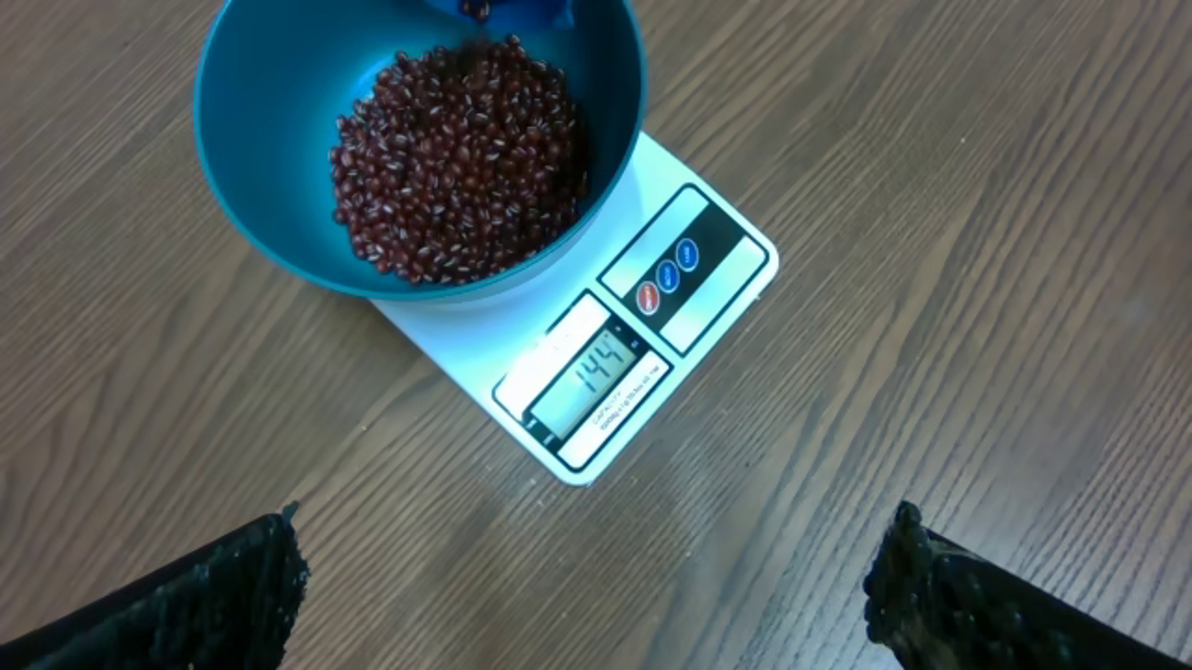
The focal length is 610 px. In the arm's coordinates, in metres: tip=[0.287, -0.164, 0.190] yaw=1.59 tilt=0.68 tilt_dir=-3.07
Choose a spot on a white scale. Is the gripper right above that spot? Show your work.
White scale: at (568, 350)
Spot straight below the gripper: (610, 500)
Error right in the image ≈ -0.020 m
Error up in the image ≈ 0.068 m
Image right, in the arm's axes = (cos(yaw), sin(yaw)) = (cos(1.59), sin(1.59)) = (-0.019, 1.000)
Image up, in the arm's axes = (-sin(yaw), cos(yaw)) = (-1.000, -0.019)
Move = error right × image right + error up × image up = -0.020 × (-0.019, 1.000) + 0.068 × (-1.000, -0.019) = (-0.068, -0.021) m
Target = tip + move = (0.287, -0.164) + (-0.068, -0.021) = (0.219, -0.185) m
Length of the move = √((-0.068)² + (-0.021)²) = 0.071 m
Lined up (within 0.02 m)? 0.071 ≥ 0.02, so no
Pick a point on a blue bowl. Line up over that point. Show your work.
Blue bowl: at (295, 54)
Spot straight below the gripper: (610, 500)
Error right in the image ≈ -0.135 m
Error up in the image ≈ 0.185 m
Image right, in the arm's axes = (cos(yaw), sin(yaw)) = (cos(1.59), sin(1.59)) = (-0.019, 1.000)
Image up, in the arm's axes = (-sin(yaw), cos(yaw)) = (-1.000, -0.019)
Move = error right × image right + error up × image up = -0.135 × (-0.019, 1.000) + 0.185 × (-1.000, -0.019) = (-0.182, -0.139) m
Target = tip + move = (0.287, -0.164) + (-0.182, -0.139) = (0.105, -0.303) m
Length of the move = √((-0.182)² + (-0.139)²) = 0.229 m
Lined up before the move (within 0.02 m)? 0.229 ≥ 0.02, so no
